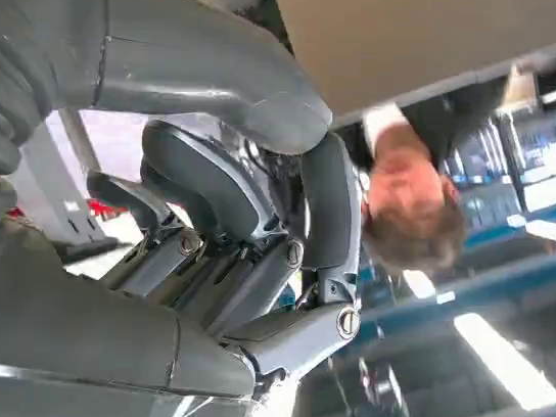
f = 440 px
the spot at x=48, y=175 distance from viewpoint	5 feet
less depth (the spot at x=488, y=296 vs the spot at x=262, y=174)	the spot at x=262, y=174
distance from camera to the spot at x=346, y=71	1 foot
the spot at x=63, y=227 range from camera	4 feet
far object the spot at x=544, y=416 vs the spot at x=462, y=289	the spot at x=462, y=289
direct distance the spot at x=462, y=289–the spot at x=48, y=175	12 feet
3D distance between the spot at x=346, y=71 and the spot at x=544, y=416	8 feet
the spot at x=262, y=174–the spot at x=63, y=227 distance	3 feet
